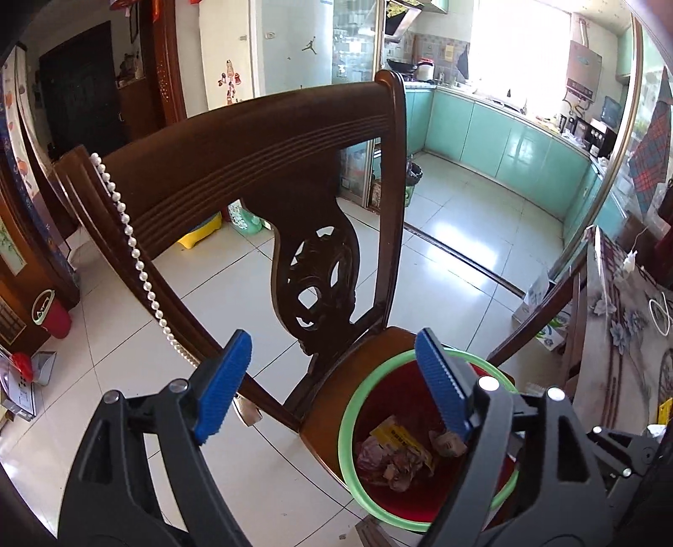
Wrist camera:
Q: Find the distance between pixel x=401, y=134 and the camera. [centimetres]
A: Approximately 34.4 centimetres.
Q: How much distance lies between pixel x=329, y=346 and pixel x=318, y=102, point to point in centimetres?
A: Approximately 37.7 centimetres.
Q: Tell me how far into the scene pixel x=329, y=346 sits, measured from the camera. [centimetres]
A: Approximately 44.3 centimetres.
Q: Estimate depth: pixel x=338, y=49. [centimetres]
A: Approximately 111.9 centimetres.
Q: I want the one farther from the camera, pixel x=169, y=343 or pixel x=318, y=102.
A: Pixel x=169, y=343.
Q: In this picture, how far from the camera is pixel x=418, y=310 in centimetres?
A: Approximately 115.4 centimetres.
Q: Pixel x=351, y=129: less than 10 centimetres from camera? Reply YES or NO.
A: NO.
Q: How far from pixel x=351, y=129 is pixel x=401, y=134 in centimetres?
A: Approximately 10.2 centimetres.
